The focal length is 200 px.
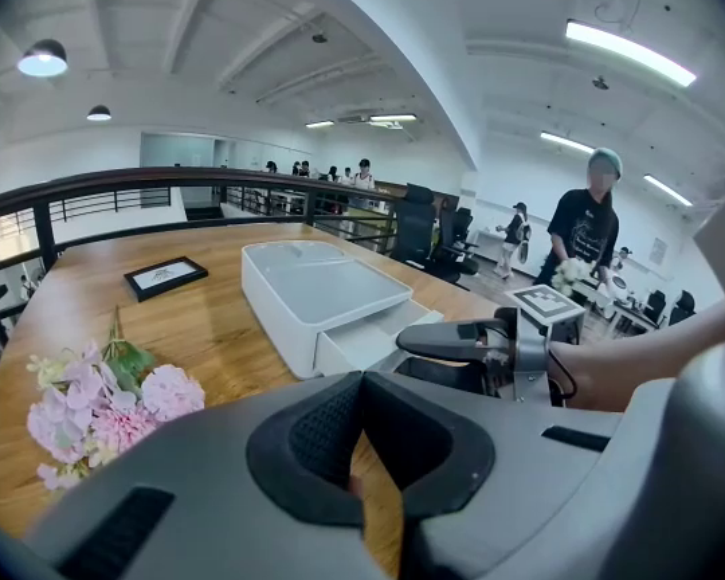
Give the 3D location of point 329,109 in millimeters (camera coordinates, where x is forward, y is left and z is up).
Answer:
(4474, 916, 5096)

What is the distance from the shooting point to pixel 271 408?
6.8 centimetres

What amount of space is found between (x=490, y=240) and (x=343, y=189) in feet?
15.842

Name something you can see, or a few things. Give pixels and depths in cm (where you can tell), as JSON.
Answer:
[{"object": "box", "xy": [320, 290], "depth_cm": 27.2}, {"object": "partly open drawer", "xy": [365, 339], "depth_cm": 30.8}, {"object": "person", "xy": [586, 227]}]

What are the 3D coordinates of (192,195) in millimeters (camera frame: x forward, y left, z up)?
(3744, 4130, 2251)

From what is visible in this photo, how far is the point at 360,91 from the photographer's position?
351.3cm

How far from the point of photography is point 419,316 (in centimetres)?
31.1

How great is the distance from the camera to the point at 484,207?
4605 millimetres

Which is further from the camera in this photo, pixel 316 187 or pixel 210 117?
pixel 210 117

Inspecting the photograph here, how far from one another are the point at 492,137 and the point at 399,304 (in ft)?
20.244

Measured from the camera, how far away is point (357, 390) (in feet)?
0.330

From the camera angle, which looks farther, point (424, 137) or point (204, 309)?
point (424, 137)

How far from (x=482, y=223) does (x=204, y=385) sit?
19.510 feet

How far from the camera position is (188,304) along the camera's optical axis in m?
0.288

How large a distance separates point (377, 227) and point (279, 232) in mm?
1862

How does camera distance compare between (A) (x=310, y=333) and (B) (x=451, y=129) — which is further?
(B) (x=451, y=129)

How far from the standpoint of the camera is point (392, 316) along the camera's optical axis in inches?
13.01

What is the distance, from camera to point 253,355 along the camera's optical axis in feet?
0.817
